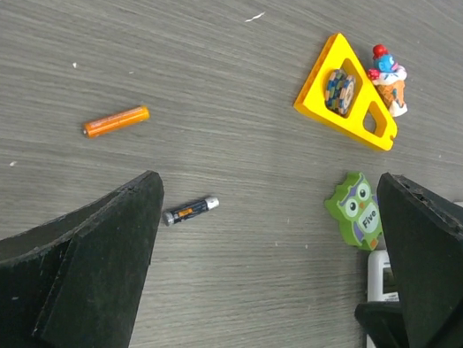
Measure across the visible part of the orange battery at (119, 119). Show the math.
Real size: about 4.3 cm
Opposite edges: (84, 132), (148, 110)
Apparent size = sqrt((148 - 84)^2 + (132 - 110)^2) = 68 px
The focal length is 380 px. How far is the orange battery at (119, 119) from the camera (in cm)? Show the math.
Distance = focal length * real size / apparent size = 380 * 4.3 / 68 = 24.0 cm
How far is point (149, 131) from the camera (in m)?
0.28
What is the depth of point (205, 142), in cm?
30.5
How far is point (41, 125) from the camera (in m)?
0.24
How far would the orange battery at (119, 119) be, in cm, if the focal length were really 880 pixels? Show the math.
Distance = focal length * real size / apparent size = 880 * 4.3 / 68 = 55.6 cm
